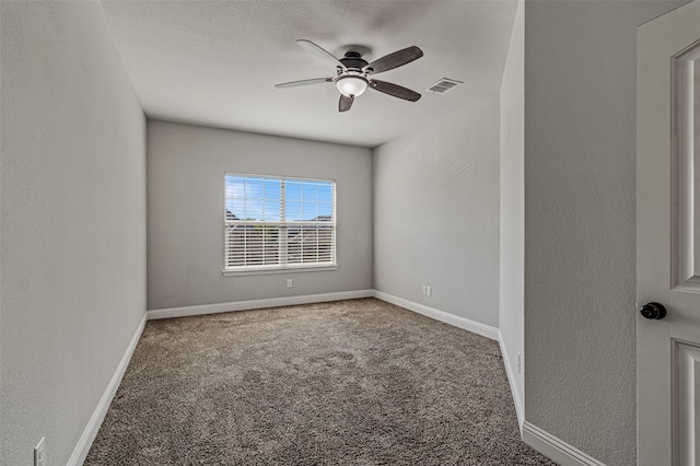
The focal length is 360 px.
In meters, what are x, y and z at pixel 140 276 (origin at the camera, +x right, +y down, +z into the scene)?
(-2.35, 0.49, 3.99)

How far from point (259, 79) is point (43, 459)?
3093 mm

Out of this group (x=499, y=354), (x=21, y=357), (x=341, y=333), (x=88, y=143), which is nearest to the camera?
(x=21, y=357)

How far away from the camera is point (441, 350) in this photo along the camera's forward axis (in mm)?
3436

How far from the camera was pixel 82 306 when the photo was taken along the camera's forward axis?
1875mm

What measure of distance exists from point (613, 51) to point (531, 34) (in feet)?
1.57

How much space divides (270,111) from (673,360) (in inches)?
163

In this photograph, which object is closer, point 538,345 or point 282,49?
point 538,345

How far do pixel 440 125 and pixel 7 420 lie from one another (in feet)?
15.0

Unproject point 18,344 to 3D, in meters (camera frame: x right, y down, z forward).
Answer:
(-1.12, 0.37, 1.20)

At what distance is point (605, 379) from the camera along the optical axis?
5.32ft

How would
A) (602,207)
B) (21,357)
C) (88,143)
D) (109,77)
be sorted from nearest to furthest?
(21,357)
(602,207)
(88,143)
(109,77)

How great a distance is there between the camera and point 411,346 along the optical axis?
3.57 m

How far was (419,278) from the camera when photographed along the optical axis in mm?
5000

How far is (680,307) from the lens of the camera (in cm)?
134

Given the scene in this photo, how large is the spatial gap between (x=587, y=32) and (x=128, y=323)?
12.9ft

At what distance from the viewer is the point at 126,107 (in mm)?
3227

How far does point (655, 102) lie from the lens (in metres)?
1.42

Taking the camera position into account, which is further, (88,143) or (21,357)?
(88,143)

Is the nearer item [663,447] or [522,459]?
[663,447]

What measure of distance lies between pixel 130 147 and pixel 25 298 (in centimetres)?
259

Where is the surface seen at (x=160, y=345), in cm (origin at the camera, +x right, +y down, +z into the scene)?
(-192, 114, 360)

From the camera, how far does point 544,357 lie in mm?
1851
